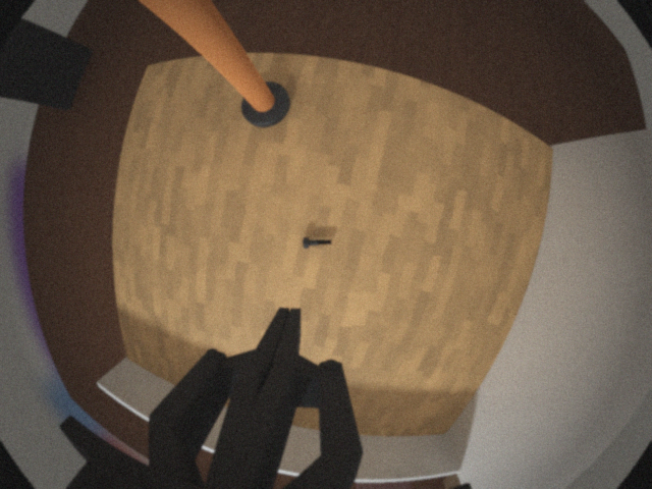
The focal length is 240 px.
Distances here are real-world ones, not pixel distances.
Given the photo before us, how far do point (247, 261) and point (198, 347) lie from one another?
0.27m

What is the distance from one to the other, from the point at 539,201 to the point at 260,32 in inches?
63.87

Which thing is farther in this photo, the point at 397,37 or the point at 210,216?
the point at 397,37

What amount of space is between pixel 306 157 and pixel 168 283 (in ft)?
1.33

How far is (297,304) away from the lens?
43.9cm

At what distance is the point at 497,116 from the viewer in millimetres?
354

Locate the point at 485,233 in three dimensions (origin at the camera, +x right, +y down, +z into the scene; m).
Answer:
(0.320, -0.021, 0.399)

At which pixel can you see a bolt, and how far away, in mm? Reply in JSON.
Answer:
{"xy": [315, 242], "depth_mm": 402}

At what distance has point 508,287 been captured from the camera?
16.39 inches

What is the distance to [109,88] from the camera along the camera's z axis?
105.3 cm

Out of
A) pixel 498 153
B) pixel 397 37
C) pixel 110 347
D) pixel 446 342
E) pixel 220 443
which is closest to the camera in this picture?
pixel 220 443

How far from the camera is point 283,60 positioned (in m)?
0.36

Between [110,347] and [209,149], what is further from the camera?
[110,347]

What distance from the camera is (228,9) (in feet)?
3.12

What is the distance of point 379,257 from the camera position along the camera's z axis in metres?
0.42

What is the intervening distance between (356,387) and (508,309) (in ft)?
1.33

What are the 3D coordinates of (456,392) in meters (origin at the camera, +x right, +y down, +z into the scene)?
(0.345, 0.391, 0.470)

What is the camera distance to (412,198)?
39.6 cm
